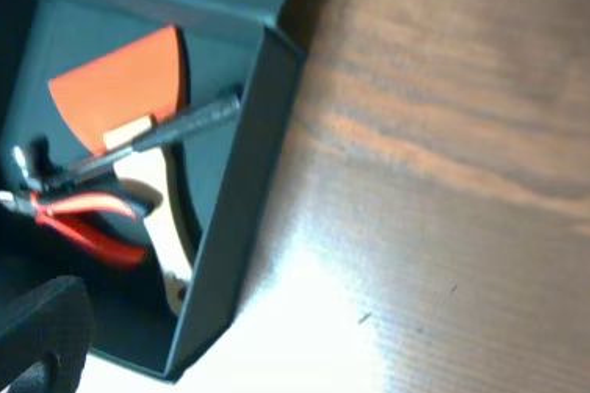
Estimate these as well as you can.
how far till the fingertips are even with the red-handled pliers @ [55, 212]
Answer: 0.203 m
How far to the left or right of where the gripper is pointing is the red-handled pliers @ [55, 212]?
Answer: 0.177 m left
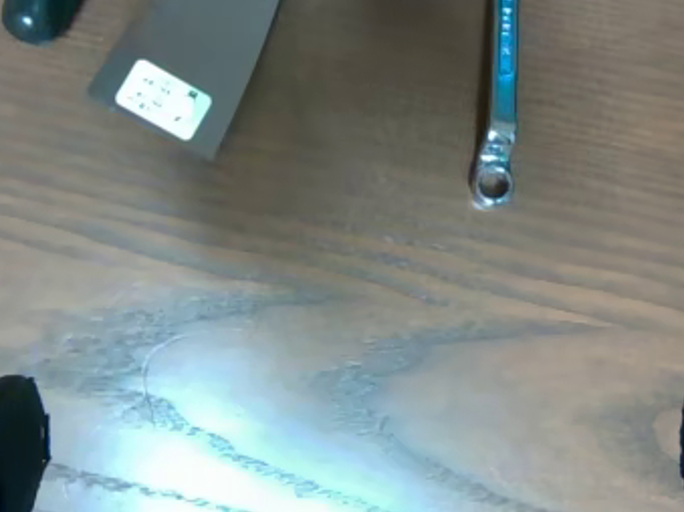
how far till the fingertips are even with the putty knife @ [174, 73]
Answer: 0.157 m
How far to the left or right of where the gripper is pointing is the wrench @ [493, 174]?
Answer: 0.048 m right
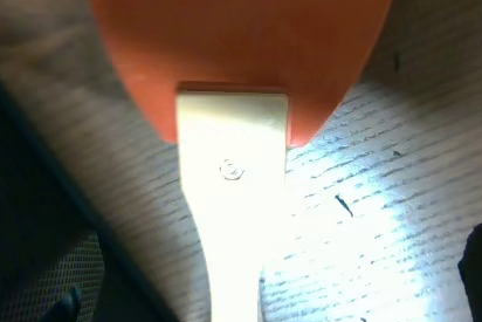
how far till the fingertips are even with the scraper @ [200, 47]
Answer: 0.028 m
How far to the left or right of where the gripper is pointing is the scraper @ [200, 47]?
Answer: 0.015 m left
